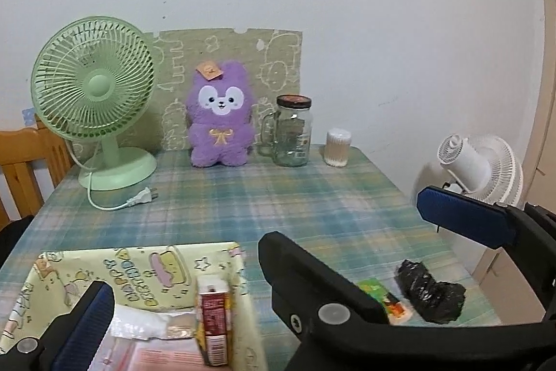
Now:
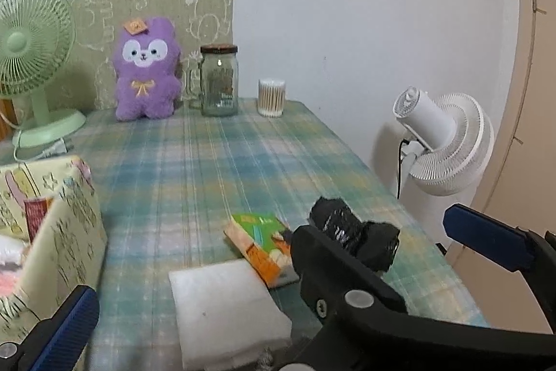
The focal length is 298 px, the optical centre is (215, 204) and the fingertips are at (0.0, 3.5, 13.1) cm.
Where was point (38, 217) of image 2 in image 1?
[215, 308]
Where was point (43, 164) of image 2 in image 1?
[195, 246]
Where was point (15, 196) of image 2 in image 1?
[158, 275]
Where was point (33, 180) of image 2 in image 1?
[183, 262]
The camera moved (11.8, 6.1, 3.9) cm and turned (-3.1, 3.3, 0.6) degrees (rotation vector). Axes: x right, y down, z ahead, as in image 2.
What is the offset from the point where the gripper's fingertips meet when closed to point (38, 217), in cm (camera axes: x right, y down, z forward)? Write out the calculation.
In image 1: (215, 308)
Lens distortion: too large to triangulate
Depth by eye: about 19.0 cm
Right of the camera: about -13.0 cm
Down from the camera: about 1.0 cm
Offset = (right, down, depth) - fingertips = (-13.0, 1.0, 19.0) - (0.0, 3.5, 13.1) = (-13.0, -2.5, 5.9) cm
If I closed now, would that point be between the fingertips? no
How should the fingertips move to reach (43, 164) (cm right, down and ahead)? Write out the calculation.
In image 1: (195, 246)
Lens distortion: too large to triangulate
Depth by eye: about 22.5 cm
Right of the camera: about -14.9 cm
Down from the camera: about -3.4 cm
Offset = (right, down, depth) - fingertips = (-14.9, -3.4, 22.5) - (0.0, 3.5, 13.1) = (-14.9, -6.9, 9.4) cm
If I closed now, would that point be between the fingertips? no
